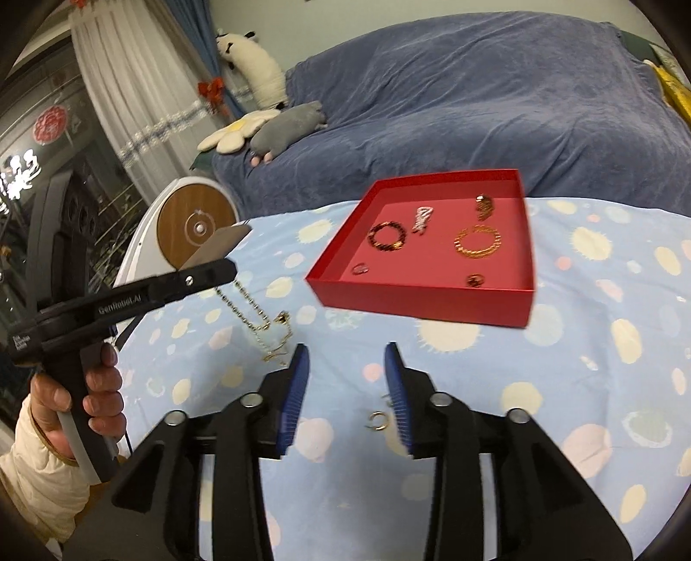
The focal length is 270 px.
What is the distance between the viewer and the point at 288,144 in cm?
114.5

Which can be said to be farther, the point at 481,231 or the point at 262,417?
the point at 481,231

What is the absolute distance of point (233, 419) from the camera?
0.067 m

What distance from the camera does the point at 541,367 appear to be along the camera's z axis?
0.172 metres

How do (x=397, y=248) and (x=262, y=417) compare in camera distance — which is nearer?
(x=262, y=417)

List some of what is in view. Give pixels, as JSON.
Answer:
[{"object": "gold chain necklace", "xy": [255, 319]}]

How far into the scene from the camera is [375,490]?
156mm

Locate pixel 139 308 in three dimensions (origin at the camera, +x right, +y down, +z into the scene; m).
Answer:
(-0.106, 0.014, 0.105)

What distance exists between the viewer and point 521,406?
0.158m

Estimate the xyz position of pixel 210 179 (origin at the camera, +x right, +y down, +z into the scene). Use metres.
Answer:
(-0.734, -0.545, 1.228)

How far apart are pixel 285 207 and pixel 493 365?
1105mm

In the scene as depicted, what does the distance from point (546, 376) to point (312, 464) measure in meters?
0.213

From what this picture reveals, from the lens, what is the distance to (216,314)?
1.334 ft

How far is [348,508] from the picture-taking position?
150 millimetres

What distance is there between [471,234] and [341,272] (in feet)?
0.595

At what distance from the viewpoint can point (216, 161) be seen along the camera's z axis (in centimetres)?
117.3

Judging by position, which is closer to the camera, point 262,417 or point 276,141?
point 262,417

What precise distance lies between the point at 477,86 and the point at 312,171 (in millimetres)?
782
